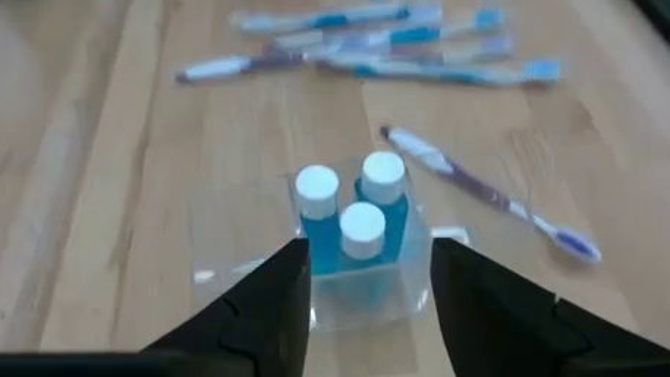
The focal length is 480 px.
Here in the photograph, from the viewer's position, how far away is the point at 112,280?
0.32 metres

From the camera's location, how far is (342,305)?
279mm

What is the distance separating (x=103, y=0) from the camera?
51.0 cm

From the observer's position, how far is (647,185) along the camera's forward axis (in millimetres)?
359

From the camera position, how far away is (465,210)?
13.73 inches

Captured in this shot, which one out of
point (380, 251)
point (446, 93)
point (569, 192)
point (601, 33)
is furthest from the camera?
point (601, 33)

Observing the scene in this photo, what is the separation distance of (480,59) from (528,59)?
4.5 cm

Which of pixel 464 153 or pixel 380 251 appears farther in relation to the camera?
pixel 464 153

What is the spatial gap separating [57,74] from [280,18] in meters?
0.23

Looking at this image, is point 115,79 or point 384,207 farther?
point 115,79

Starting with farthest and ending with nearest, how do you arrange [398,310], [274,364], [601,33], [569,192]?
[601,33]
[569,192]
[398,310]
[274,364]

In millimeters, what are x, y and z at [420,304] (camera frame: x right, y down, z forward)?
(55, 75, 308)

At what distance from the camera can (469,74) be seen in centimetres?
42.6

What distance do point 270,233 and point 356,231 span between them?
120 mm

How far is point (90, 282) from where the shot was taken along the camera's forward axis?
12.58 inches

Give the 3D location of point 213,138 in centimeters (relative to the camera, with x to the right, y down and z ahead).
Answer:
(-10.2, -4.2, 39.2)

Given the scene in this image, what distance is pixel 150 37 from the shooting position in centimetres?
47.2

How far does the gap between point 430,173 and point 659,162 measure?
0.18 metres

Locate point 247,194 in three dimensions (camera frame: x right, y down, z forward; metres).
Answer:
(-0.067, 0.004, 0.360)

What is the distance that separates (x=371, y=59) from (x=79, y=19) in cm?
31.7

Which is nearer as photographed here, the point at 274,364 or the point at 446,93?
the point at 274,364

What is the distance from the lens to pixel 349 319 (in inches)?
11.57

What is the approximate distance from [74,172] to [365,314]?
0.26 meters
